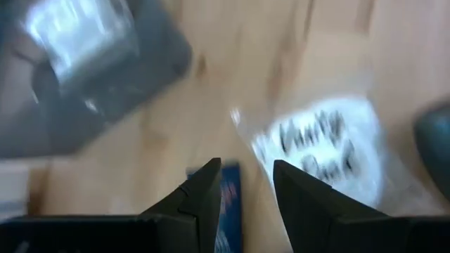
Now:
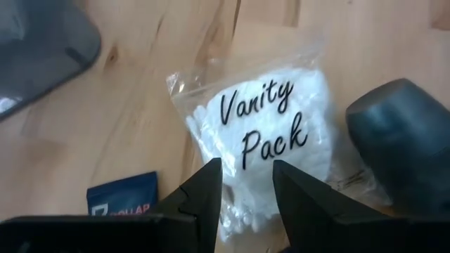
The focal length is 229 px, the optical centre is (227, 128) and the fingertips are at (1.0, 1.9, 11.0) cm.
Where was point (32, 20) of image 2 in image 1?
[143, 41]
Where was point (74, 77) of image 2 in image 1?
[173, 83]
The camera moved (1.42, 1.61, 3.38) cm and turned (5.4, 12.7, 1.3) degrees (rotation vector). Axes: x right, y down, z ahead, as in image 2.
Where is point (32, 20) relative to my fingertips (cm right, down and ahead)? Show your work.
Match in image 1: (143, 41)
Lens distortion: small
Corrected for the turn = (143, 41) rotated by (-5.4, -12.7, -1.3) degrees = (81, 59)
Disparity in x = 81 − 32 = 49 px
Pixels from centre = 81 − 227 = -146 px
Depth = (focal length × move right − pixels from centre × move ahead) / disparity = (229 × 1.42 − (-146) × 3.38) / 49 = (325.18 − (-493.48)) / 49 = 818.66 / 49 = 16.7 cm
Right of the camera ≈ -14.4 cm
Down from the camera ≈ -8.0 cm
From the fingertips = (right, down, depth) − fingertips = (-14.4, -8.0, 16.7) − (1.0, 1.9, 11.0) = (-15.4, -9.9, 5.7) cm
Between the fingers? no
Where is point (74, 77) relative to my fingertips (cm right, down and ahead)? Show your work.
Match in image 1: (173, 83)
Lens distortion: small
Corrected for the turn = (173, 83) rotated by (-5.4, -12.7, -1.3) degrees = (116, 104)
Disparity in x = 116 − 74 = 42 px
Pixels from centre = 116 − 227 = -111 px
Depth = (focal length × move right − pixels from centre × move ahead) / disparity = (229 × 1.42 − (-111) × 3.38) / 42 = (325.18 − (-375.18)) / 42 = 700.36 / 42 = 16.7 cm
Right of the camera ≈ -11.3 cm
Down from the camera ≈ -3.8 cm
From the fingertips = (right, down, depth) − fingertips = (-11.3, -3.8, 16.7) − (1.0, 1.9, 11.0) = (-12.3, -5.7, 5.7) cm
Between the fingers? no
